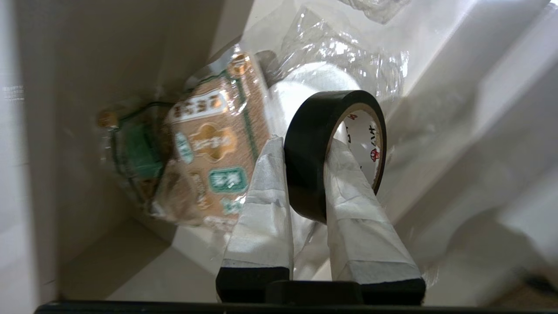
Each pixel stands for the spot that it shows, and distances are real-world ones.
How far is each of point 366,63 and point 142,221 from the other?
1.472 ft

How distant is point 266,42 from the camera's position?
334mm

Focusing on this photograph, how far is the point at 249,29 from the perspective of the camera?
0.337m

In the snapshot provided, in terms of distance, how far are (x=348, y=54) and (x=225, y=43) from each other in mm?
152

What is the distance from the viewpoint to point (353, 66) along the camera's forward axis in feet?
0.995

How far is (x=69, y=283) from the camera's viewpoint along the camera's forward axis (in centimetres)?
39.9

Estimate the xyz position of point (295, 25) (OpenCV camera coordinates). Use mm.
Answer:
(17, -151, 315)

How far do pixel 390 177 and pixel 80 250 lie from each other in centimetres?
45.3

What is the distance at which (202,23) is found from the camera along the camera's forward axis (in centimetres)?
32.4

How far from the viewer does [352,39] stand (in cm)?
29.4

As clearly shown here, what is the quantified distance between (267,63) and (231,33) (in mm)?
56

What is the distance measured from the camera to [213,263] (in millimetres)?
481

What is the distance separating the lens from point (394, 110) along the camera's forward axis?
0.978ft

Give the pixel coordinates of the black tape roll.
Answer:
[311,153]

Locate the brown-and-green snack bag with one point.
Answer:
(205, 153)

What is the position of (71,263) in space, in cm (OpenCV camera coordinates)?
(-30.9, 15.1, 41.8)
